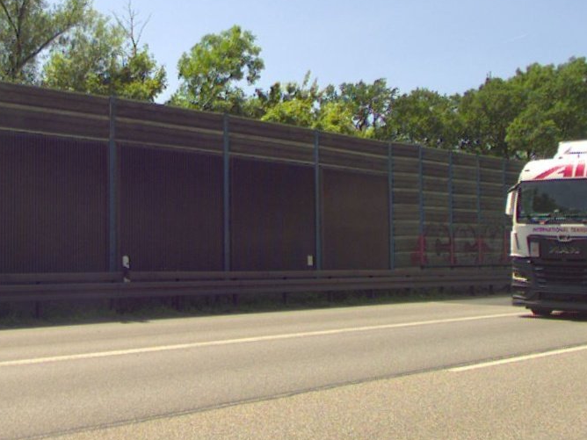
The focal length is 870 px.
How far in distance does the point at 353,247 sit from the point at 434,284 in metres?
2.72

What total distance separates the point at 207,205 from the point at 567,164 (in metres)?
8.10

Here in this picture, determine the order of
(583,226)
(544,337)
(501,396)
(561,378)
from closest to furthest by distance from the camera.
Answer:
(501,396), (561,378), (544,337), (583,226)

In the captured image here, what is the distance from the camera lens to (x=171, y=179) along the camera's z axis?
2133 cm

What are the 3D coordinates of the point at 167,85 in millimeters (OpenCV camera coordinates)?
(-4551, -4706, 31506)

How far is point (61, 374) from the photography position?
9.57m

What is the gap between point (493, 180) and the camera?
34.8m

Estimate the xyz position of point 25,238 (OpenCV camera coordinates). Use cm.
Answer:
(-558, 37, 1768)

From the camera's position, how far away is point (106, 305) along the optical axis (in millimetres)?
18654

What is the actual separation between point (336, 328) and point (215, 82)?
1659 centimetres

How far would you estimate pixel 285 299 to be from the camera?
23520 millimetres

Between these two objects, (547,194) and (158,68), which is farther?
(158,68)

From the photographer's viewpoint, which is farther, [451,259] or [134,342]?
[451,259]

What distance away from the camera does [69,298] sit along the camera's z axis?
55.6 ft

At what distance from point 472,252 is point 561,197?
11.7m

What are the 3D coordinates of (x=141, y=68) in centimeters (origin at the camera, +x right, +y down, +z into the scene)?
(-543, -525, 3115)

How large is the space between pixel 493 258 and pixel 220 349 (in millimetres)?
23440

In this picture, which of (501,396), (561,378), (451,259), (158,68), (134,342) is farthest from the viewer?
(451,259)

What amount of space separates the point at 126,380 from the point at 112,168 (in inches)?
437

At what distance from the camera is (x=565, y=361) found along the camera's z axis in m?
12.5

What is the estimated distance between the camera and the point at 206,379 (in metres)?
9.63

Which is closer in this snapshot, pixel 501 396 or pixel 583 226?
pixel 501 396

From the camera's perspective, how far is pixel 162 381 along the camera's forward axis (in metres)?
9.38
